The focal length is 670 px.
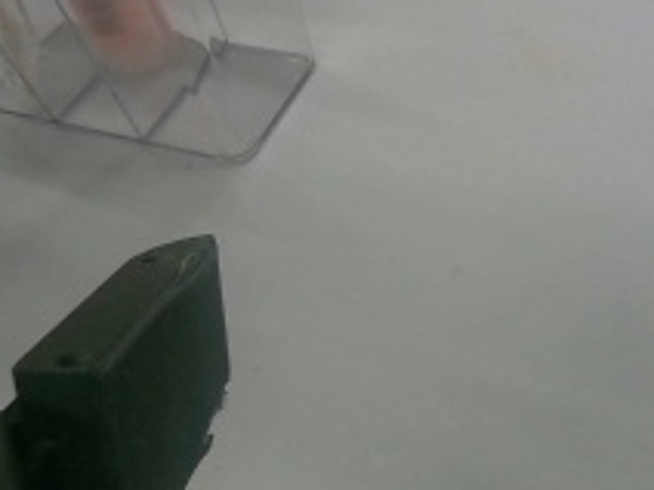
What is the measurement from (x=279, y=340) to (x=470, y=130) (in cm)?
9.6

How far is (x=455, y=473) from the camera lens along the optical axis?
15.6 centimetres

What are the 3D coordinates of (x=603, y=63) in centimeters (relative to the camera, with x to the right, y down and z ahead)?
(9.8, -6.5, 23.0)

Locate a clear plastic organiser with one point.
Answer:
[149, 81]

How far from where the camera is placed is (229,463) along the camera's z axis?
6.75 inches

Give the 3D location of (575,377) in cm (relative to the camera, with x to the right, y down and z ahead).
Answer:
(6.3, 3.4, 16.3)

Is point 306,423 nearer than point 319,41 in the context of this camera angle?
Yes

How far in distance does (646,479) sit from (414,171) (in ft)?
0.383

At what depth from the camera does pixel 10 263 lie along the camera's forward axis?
9.14 inches

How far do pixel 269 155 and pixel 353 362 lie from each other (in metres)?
0.088

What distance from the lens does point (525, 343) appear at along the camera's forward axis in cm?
17.2

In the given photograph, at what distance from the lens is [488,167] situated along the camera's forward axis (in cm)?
21.2

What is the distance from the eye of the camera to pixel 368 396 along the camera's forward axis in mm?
174

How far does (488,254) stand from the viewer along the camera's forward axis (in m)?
0.192

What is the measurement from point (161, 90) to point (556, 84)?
0.132m

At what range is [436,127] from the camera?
0.749 feet

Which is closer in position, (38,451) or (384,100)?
(38,451)
